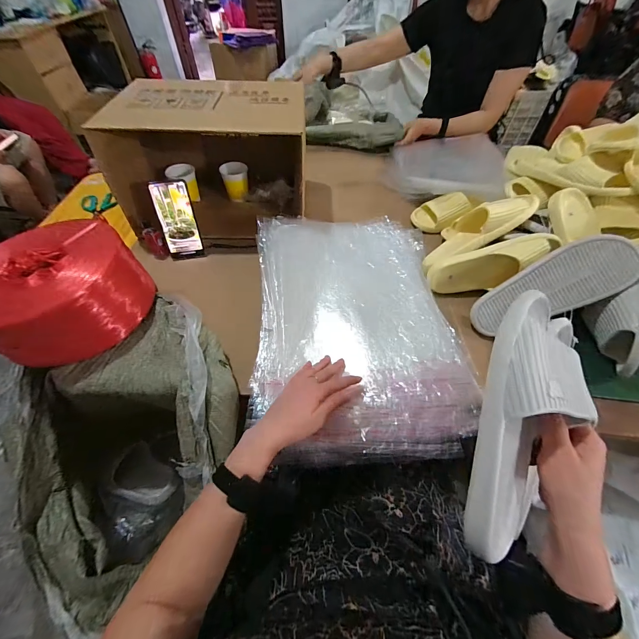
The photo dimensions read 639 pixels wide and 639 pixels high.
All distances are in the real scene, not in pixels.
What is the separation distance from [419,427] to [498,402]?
0.626ft

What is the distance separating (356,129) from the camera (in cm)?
106.0

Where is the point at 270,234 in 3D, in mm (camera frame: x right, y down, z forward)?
(-101, -176, 619)

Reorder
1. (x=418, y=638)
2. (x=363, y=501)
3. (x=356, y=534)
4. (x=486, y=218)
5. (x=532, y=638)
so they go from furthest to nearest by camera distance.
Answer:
(x=486, y=218)
(x=363, y=501)
(x=356, y=534)
(x=532, y=638)
(x=418, y=638)

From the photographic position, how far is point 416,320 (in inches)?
21.55

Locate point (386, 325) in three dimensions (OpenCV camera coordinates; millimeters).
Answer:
(123, 11, 542)

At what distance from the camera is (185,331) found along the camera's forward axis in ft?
1.520

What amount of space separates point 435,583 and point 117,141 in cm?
93.3

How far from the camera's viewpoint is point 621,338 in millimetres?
501

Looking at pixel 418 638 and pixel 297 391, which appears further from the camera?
pixel 297 391

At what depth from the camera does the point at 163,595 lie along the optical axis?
30.1cm

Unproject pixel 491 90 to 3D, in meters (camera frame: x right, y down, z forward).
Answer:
(0.597, -0.798, 1.034)

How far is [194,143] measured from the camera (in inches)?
31.80

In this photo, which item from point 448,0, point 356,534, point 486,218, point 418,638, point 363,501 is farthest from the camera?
point 448,0

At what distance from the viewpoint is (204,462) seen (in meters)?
0.446

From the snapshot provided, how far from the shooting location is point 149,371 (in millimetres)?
502

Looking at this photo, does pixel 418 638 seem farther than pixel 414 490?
No

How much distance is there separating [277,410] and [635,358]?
1.859ft

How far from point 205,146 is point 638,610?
4.475 ft

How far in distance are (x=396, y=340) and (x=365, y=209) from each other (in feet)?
1.581

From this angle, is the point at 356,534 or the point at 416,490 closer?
the point at 356,534

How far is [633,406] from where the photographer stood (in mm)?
499

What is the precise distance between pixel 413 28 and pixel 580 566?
1495 mm
